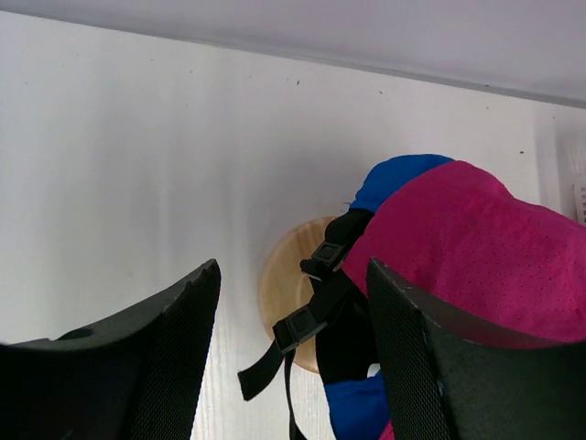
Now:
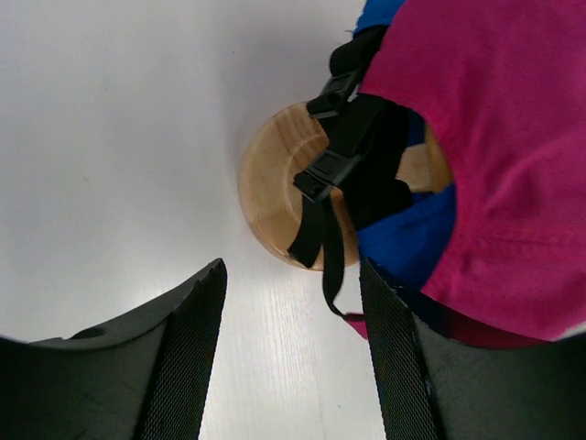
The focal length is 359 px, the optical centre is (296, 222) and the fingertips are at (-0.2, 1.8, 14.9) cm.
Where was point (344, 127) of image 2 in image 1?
[322, 294]
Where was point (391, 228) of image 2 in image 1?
[350, 390]
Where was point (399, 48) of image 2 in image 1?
[373, 241]
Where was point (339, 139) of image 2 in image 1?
[316, 302]
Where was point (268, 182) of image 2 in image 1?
[283, 289]
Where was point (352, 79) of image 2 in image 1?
[338, 253]
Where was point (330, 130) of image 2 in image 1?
[316, 290]
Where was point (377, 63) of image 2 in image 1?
[357, 248]
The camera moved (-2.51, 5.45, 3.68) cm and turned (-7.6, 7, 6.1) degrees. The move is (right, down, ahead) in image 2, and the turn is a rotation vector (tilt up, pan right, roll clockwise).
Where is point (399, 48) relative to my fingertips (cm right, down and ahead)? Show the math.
Match in image 1: (373, 241)
Lens distortion: small
Without the rotation = (373, 241) rotated by (7.6, -7, -6.1) degrees = (327, 188)
Parallax in y = 188 - 48 = 140 px
Pixels from centre = 188 - 222 = -34 px
Depth = (focal length * move down - pixels from centre * move ahead) / parallax = (359 * 5.45 - (-34) * 3.68) / 140 = (1956.55 - (-125.12)) / 140 = 2081.67 / 140 = 14.9 cm
Right of the camera = (x - centre x) * depth / focal length = (399 - 296) * 14.9 / 359 = 4.3 cm
Down from the camera = (y - centre y) * depth / focal length = (48 - 222) * 14.9 / 359 = -7.2 cm
From the fingertips = (right, down, depth) - fingertips = (4.3, -7.2, 14.9) - (-0.2, 1.8, 14.9) = (4.5, -9.0, 0.0) cm
Between the fingers? no
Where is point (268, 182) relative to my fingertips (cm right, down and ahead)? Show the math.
Match in image 1: (283, 289)
Lens distortion: small
Without the rotation = (283, 289) rotated by (7.6, -7, -6.1) degrees = (244, 244)
Parallax in y = 244 - 182 = 62 px
Pixels from centre = 244 - 222 = 22 px
Depth = (focal length * move down - pixels from centre * move ahead) / parallax = (359 * 5.45 - 22 * 3.68) / 62 = (1956.55 - 80.96) / 62 = 1875.59 / 62 = 30.3 cm
Right of the camera = (x - centre x) * depth / focal length = (268 - 296) * 30.3 / 359 = -2.4 cm
Down from the camera = (y - centre y) * depth / focal length = (182 - 222) * 30.3 / 359 = -3.4 cm
From the fingertips = (right, down, depth) - fingertips = (-2.4, -3.4, 30.3) - (-0.2, 1.8, 14.9) = (-2.2, -5.2, 15.4) cm
Between the fingers? no
